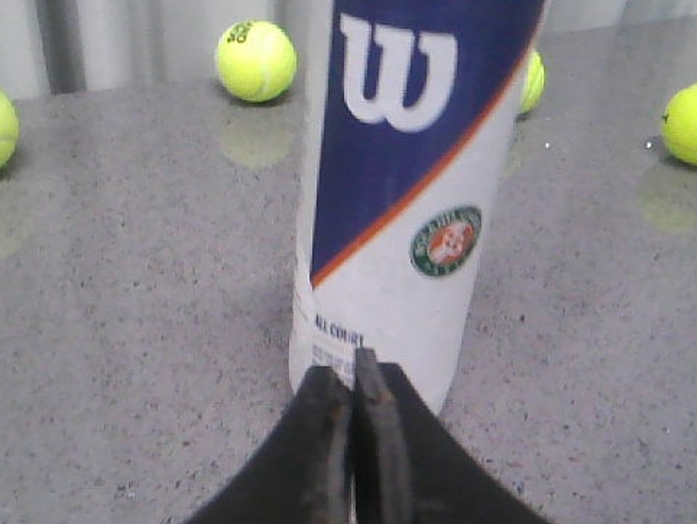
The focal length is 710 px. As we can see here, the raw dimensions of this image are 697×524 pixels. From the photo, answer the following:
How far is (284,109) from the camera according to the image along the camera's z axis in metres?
0.585

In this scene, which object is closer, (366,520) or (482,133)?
(366,520)

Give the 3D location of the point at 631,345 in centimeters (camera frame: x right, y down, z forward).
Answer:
(14.9, 4.4, 37.7)

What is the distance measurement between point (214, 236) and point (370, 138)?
23.2cm

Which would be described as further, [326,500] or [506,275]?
[506,275]

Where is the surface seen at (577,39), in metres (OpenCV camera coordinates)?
(0.257, -0.249, 0.795)

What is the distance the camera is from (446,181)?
8.73 inches

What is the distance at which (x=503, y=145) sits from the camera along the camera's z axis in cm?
22.9

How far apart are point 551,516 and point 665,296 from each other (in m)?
0.183

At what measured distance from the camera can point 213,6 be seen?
626mm

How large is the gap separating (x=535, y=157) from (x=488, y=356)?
240 mm

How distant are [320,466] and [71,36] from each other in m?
0.583

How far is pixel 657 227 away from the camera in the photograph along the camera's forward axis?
47.7 centimetres

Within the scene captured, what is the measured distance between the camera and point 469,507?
76 mm

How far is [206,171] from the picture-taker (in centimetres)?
49.1

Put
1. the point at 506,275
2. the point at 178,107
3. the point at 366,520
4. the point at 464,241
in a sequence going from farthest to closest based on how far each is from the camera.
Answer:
1. the point at 178,107
2. the point at 506,275
3. the point at 464,241
4. the point at 366,520

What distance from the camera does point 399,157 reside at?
21.6 centimetres
